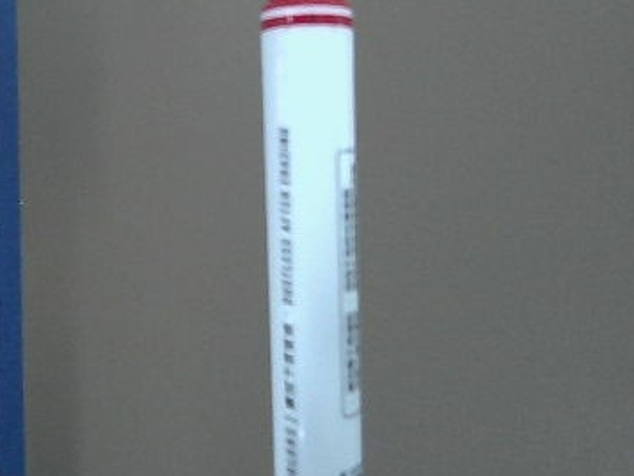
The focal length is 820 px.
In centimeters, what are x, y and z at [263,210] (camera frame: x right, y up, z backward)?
(-1.9, 1.0, -28.7)

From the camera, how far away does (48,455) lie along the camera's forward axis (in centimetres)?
29.0

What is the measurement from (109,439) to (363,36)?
0.166 meters

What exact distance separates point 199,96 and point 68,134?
4.7 cm

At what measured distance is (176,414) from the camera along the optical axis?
11.49 inches

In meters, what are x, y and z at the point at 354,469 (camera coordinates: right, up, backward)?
(0.005, -0.033, -0.123)

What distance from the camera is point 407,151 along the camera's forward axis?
28.9cm

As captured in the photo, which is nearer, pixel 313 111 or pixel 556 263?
pixel 313 111

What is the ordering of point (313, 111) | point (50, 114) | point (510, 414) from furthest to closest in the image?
point (510, 414) → point (50, 114) → point (313, 111)

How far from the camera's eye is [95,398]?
0.289 meters

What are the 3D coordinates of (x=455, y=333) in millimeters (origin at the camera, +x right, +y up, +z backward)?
(48, -33, -297)

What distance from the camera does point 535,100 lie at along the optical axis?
0.952ft

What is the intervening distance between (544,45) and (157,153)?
140mm

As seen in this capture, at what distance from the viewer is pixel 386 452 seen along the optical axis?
0.982 feet

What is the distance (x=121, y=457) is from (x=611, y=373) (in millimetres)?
174

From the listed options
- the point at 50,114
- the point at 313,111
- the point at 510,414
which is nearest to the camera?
the point at 313,111

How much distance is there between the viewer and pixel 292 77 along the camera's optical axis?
0.114 m

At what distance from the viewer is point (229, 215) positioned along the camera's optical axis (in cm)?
28.6

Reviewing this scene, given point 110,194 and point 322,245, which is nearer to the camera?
point 322,245

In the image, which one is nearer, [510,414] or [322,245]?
[322,245]

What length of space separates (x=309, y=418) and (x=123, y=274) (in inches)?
7.05

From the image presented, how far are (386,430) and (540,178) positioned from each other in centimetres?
10.4

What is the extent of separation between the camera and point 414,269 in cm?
29.3
